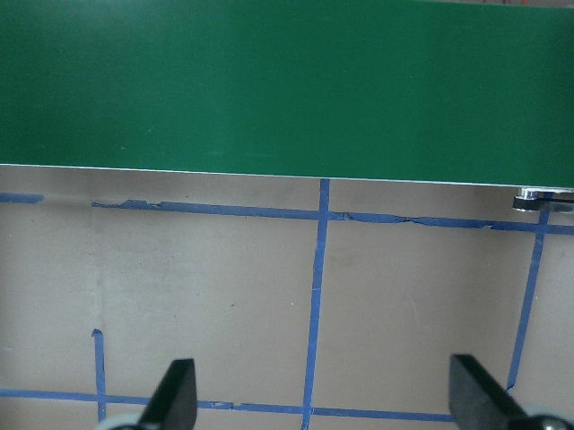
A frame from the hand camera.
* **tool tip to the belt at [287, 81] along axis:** 21 cm
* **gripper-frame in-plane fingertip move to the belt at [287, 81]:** Left: 1 cm, up: 15 cm
